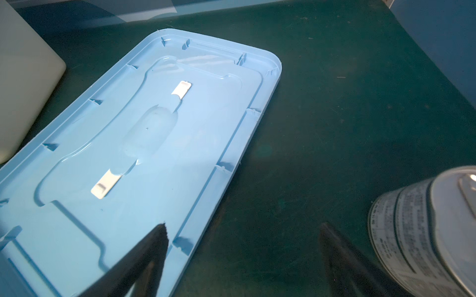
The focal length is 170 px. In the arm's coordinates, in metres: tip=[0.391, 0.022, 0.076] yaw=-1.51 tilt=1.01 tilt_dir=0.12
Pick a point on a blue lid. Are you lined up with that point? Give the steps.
Blue lid: at (171, 144)
Where the gripper would land, going straight down: (245, 234)
Error right in the picture ≈ -0.085 m
Error up in the picture ≈ 0.087 m
Picture right, in the arm's axes = (cos(yaw), sin(yaw)) = (cos(-1.51), sin(-1.51)) = (0.061, -0.998)
Picture up, in the arm's axes = (-sin(yaw), cos(yaw)) = (0.998, 0.061)
Move = error right * picture right + error up * picture up = -0.085 * (0.061, -0.998) + 0.087 * (0.998, 0.061) = (0.082, 0.090) m
Goal = tip + move = (0.391, 0.022) + (0.082, 0.090) = (0.473, 0.112) m
Length of the move = sqrt(0.082^2 + 0.090^2) = 0.122 m
Lined up (within 0.02 m)? 0.122 >= 0.02, so no
